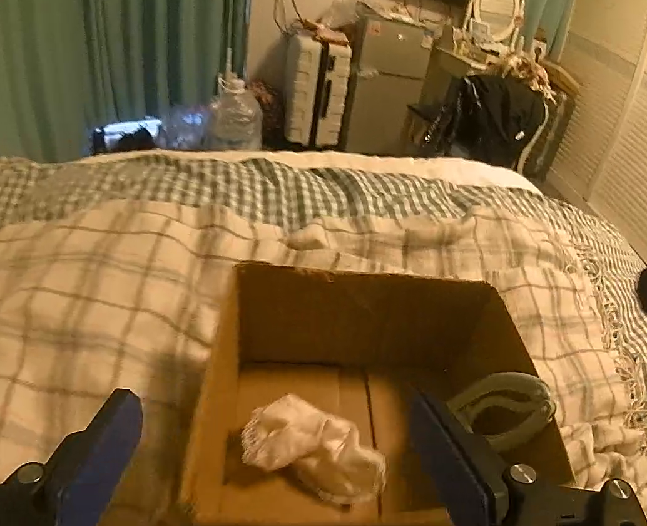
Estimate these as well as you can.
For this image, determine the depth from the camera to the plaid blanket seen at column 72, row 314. roughly 27.3 cm
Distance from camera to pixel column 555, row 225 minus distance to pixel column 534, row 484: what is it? roughly 50.3 cm
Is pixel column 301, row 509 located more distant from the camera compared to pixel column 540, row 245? no
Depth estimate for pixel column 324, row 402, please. roughly 31.2 cm
